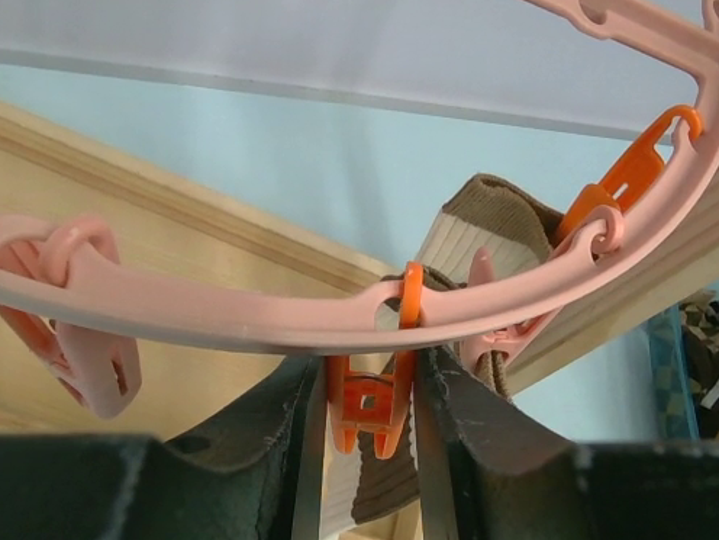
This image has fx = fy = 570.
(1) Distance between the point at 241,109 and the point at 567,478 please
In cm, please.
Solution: 62.9 cm
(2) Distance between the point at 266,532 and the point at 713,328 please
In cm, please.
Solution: 68.4 cm
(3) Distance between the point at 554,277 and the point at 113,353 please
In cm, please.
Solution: 9.6 cm
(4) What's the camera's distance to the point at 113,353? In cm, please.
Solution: 11.4 cm
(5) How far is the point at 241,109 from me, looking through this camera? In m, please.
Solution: 0.620 m
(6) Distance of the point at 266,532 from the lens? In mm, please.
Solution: 62 mm
